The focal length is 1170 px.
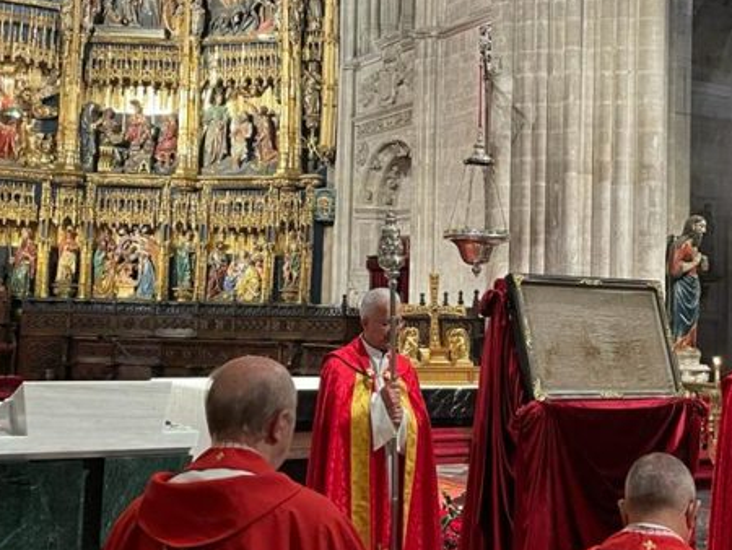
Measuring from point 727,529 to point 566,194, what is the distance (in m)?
7.41

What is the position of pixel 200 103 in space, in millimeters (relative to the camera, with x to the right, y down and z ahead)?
(-2808, -2931, 20056)

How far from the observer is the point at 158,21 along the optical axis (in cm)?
2006

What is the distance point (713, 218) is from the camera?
871 inches

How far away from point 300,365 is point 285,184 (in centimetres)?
374

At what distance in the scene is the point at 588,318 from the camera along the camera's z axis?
5648 mm

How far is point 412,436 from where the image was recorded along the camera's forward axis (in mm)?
5276

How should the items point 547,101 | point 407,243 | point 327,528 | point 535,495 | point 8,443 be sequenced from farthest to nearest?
point 407,243
point 547,101
point 535,495
point 8,443
point 327,528

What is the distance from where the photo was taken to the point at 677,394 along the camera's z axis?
5570 mm

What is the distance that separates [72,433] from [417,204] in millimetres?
12277

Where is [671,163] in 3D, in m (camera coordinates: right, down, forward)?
(3.70, -1.35, 13.96)

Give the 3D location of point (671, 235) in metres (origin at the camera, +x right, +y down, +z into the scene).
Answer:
(3.51, -0.46, 13.24)

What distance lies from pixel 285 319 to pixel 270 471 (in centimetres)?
1460

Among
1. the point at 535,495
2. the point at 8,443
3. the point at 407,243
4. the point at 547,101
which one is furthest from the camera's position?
the point at 407,243

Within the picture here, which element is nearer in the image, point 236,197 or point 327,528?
point 327,528

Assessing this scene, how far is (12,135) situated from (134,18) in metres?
2.85

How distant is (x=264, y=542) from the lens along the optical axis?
2.63 m

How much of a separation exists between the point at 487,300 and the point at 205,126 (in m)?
15.3

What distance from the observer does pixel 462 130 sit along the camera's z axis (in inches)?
616

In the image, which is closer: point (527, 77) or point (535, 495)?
point (535, 495)

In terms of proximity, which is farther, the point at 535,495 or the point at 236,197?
the point at 236,197

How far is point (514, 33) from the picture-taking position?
13.6 metres

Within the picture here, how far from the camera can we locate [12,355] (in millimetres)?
17377
